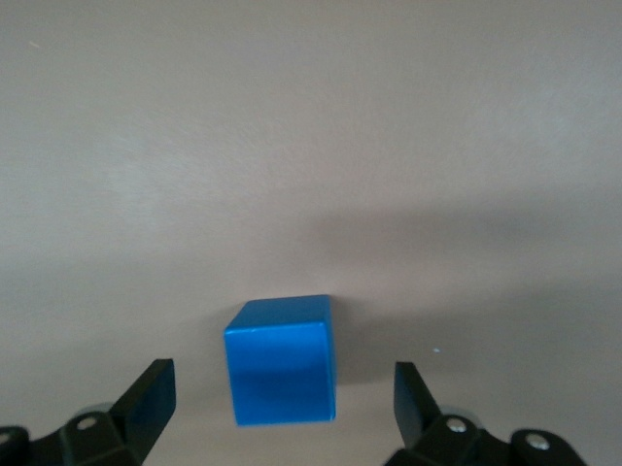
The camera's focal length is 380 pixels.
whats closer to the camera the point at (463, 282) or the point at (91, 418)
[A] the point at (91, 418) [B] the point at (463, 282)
A
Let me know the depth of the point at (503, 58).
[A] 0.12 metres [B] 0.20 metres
B
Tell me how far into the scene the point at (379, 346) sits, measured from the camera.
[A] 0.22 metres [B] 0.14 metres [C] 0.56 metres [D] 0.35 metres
A
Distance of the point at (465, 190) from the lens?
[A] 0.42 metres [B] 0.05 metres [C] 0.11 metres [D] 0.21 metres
D
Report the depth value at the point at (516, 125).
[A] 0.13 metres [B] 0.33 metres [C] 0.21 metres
C
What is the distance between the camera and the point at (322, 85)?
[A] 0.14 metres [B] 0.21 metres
B
